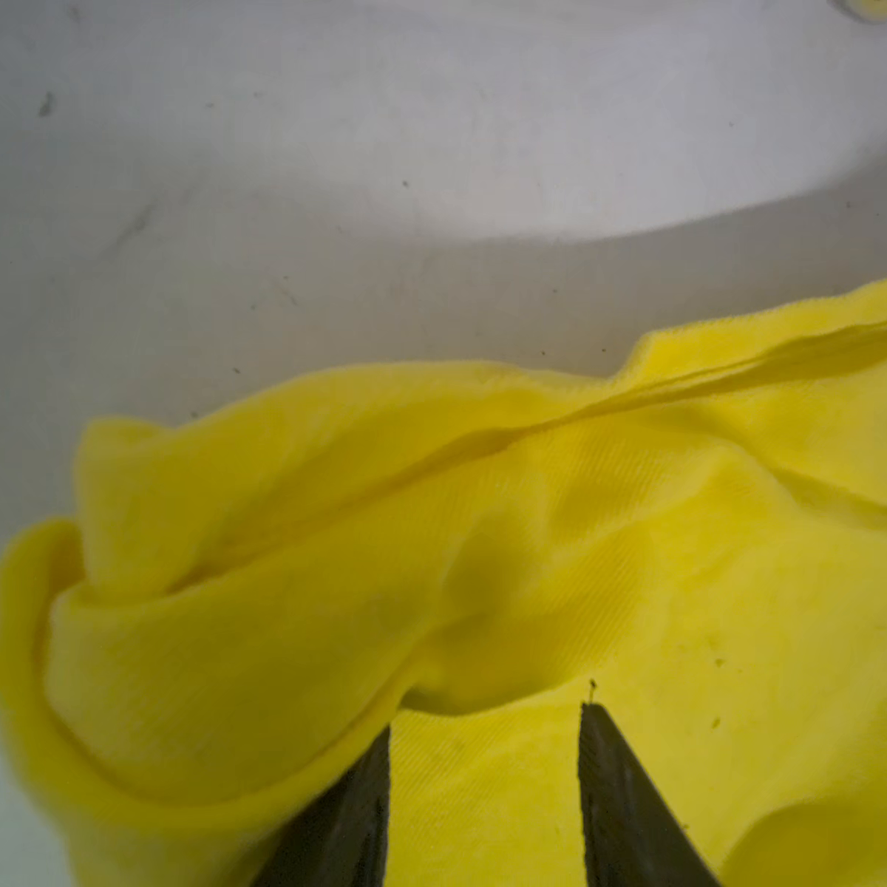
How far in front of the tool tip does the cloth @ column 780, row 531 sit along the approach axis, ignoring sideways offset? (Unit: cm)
6 centimetres
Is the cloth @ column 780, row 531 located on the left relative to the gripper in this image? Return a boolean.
false
